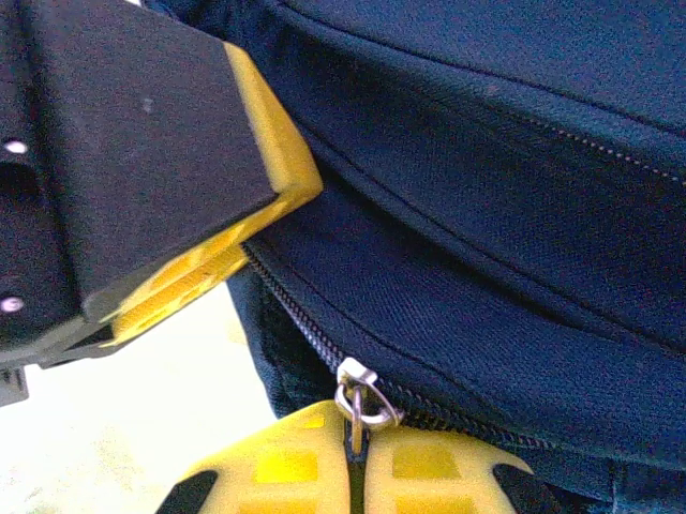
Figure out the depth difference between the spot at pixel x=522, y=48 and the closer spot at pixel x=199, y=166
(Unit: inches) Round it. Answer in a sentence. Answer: It's 1 inch deeper.
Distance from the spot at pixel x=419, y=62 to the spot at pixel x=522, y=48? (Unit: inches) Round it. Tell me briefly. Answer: Looks like 1 inch.
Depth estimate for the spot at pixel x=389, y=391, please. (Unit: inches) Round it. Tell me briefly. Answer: Depth: 3 inches.
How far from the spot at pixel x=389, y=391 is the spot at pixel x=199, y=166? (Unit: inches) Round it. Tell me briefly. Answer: Just about 2 inches.
